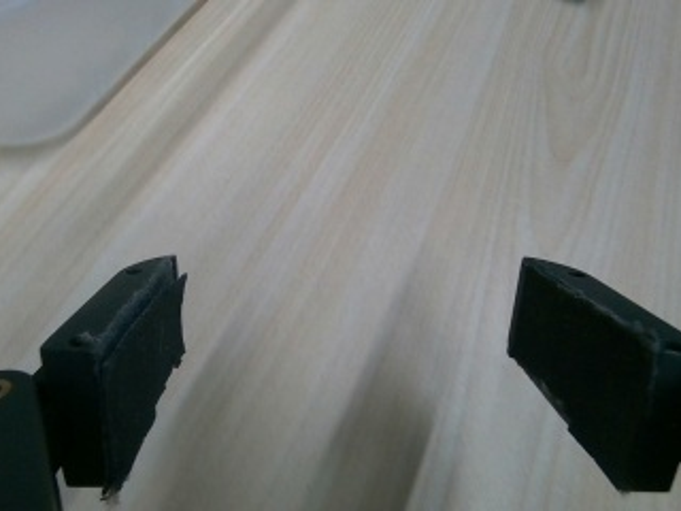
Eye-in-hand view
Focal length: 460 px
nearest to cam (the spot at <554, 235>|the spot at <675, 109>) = The spot at <554, 235>.
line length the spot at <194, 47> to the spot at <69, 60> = 0.04m.
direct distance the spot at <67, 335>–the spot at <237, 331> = 0.06m.
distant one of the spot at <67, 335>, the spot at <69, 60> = The spot at <69, 60>.
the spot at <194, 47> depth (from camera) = 0.17m.
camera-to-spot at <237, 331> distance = 0.12m.
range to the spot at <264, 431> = 0.11m.
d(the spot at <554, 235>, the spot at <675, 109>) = 0.10m.
